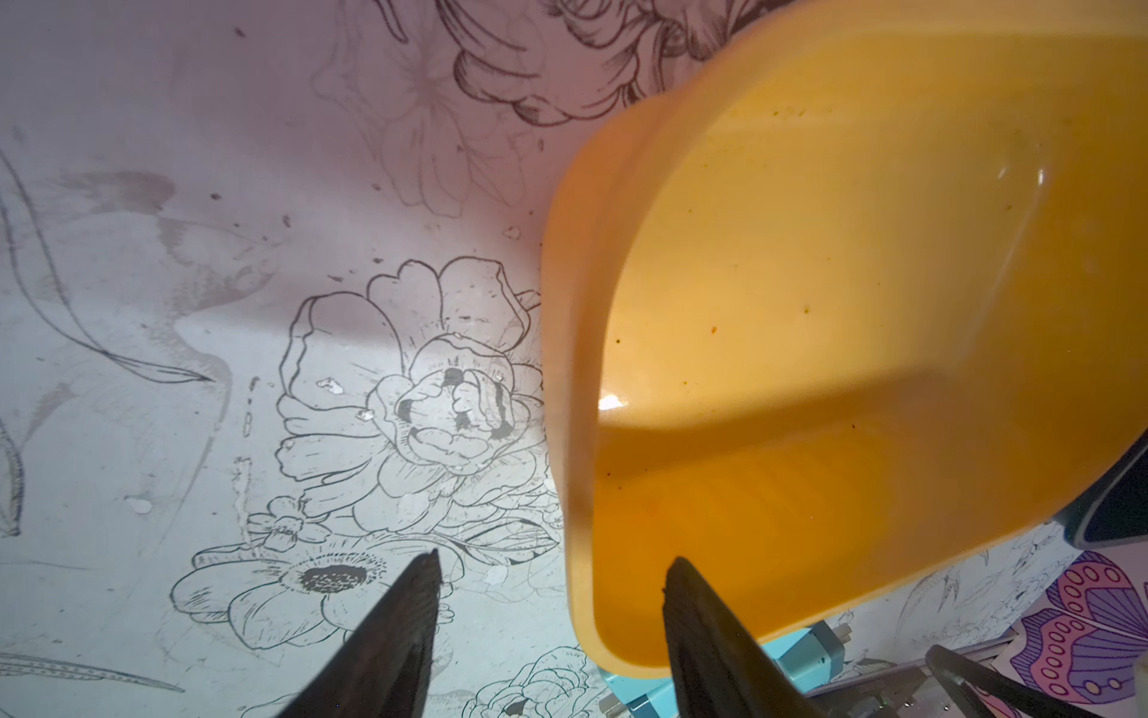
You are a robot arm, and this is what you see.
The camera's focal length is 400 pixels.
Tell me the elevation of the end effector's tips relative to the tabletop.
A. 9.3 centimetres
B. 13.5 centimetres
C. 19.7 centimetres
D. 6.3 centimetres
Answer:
D
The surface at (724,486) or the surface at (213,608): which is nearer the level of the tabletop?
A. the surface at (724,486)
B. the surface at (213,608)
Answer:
B
